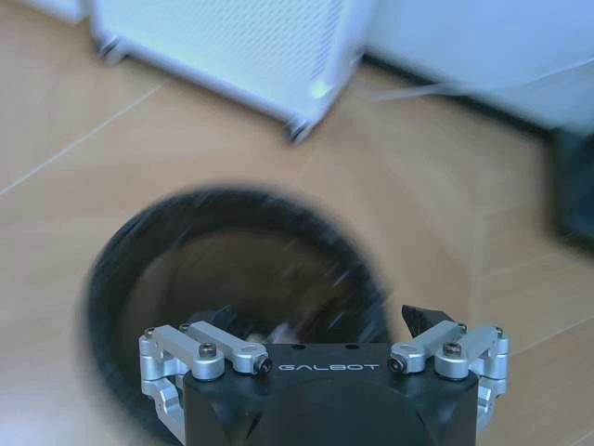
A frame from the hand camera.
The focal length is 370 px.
Give me the range from the camera to pixel (23,353). I need it in centimetres.
=> Approximately 44.8 cm.
Any idea how far pixel (86,122) is from pixel (62,277) in centimetres?
=> 34.0 cm or so.
Out of pixel (355,182) and pixel (62,277), which is closer in?
=> Pixel (62,277) is the nearer one.
Please report the distance between the lens and pixel (86,122). I need it in centimetres.
=> Looks like 70.0 cm.
